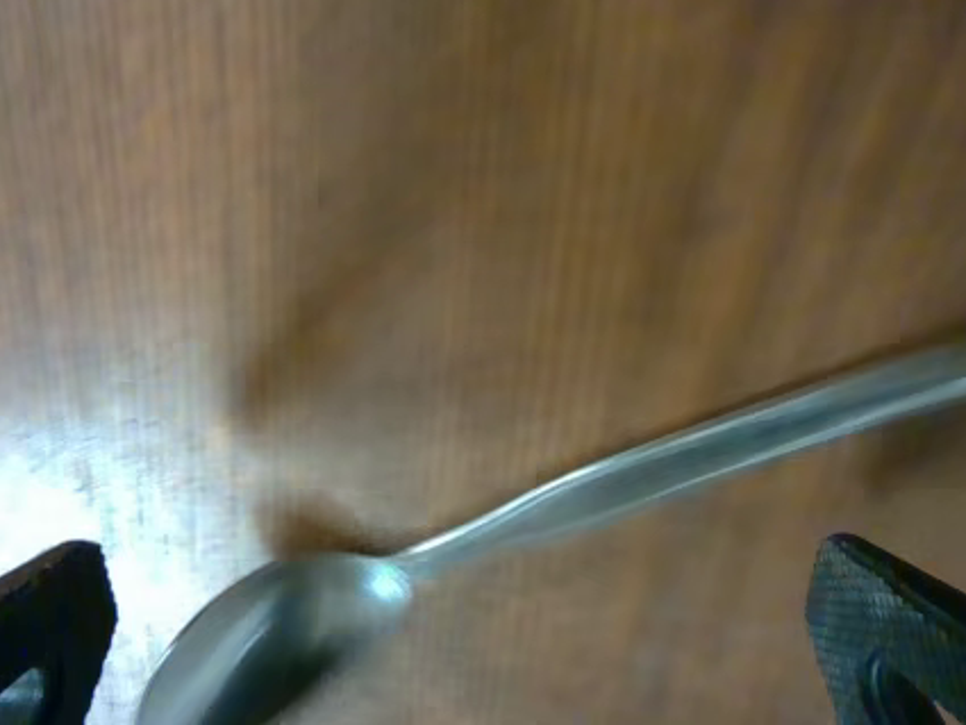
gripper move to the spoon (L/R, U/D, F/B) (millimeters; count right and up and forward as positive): (-27, -26, +16)
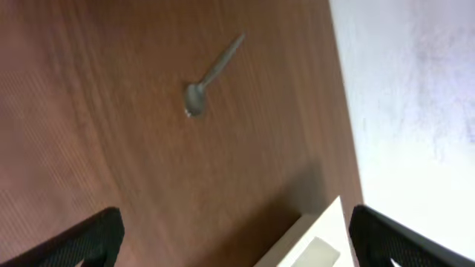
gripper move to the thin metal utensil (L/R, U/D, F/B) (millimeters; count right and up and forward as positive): (-44, +4, +174)
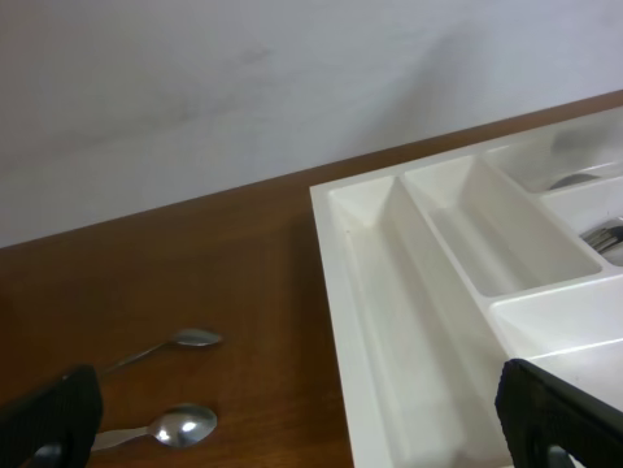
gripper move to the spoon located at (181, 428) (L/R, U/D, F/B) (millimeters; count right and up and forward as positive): (-82, -170, +126)
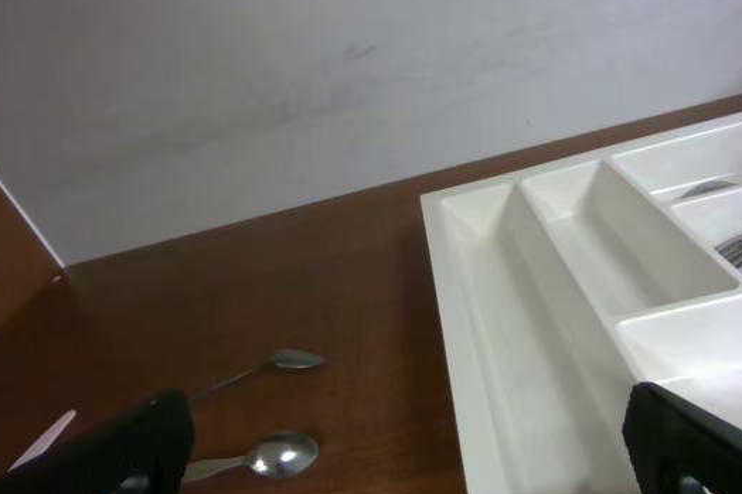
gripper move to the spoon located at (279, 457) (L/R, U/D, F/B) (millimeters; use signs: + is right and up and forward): (-82, -170, +126)
